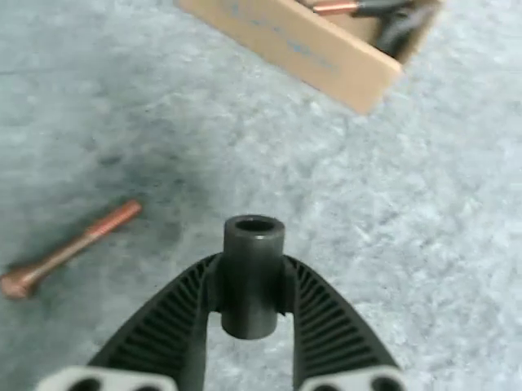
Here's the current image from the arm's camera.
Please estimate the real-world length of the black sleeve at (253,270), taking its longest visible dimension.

0.040 meters.

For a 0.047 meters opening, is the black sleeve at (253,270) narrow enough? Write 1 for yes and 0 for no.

1

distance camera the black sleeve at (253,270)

0.111 meters.

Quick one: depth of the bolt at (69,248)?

0.190 meters.

